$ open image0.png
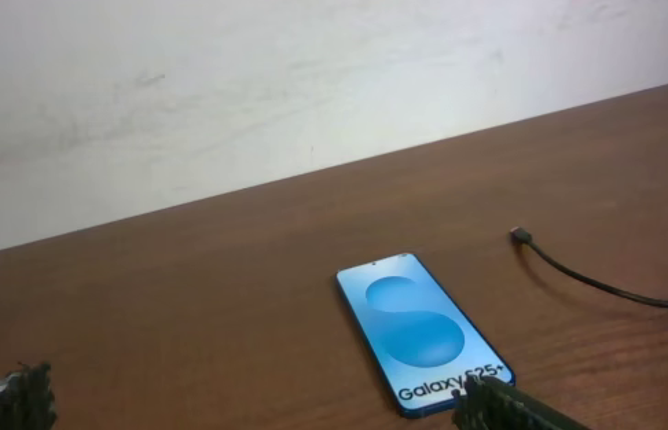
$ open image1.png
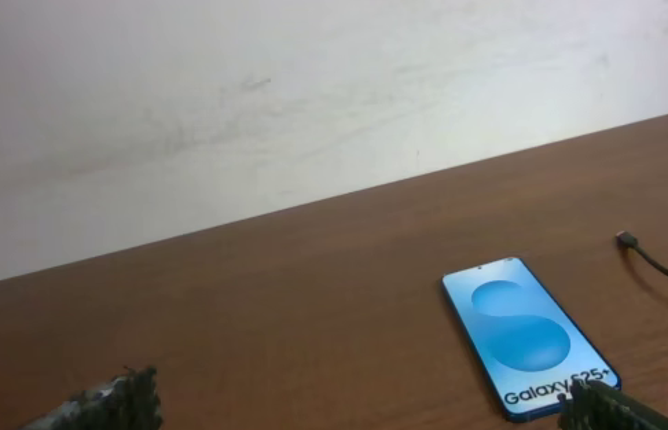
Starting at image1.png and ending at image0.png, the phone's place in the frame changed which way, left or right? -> left
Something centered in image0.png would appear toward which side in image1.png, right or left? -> right
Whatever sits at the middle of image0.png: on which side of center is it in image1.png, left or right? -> right
